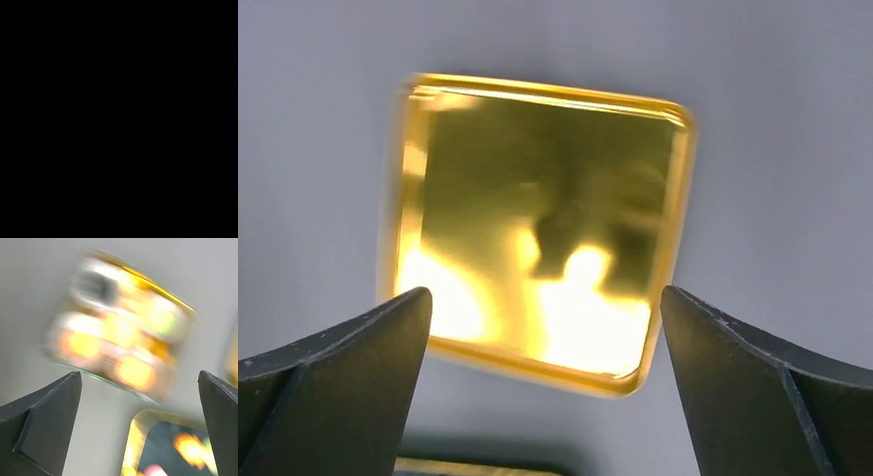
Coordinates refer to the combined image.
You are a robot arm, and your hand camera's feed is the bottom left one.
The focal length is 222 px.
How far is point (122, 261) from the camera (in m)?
0.384
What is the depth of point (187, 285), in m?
0.441
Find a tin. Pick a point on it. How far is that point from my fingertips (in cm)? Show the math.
Where the fingertips would meet: at (139, 376), depth ~ 14.9 cm
Tin: at (118, 348), depth ~ 34.0 cm
Ahead = object depth - fingertip depth = 34.0 - 14.9 = 19.1 cm
Right of the fingertips ~ -3.1 cm
Down from the fingertips ~ -1.9 cm
Total distance = sqrt(ahead**2 + right**2 + down**2) = sqrt(19.1**2 + (-3.1)**2 + (-1.9)**2) = 19.4 cm
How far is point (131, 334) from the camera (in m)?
0.353
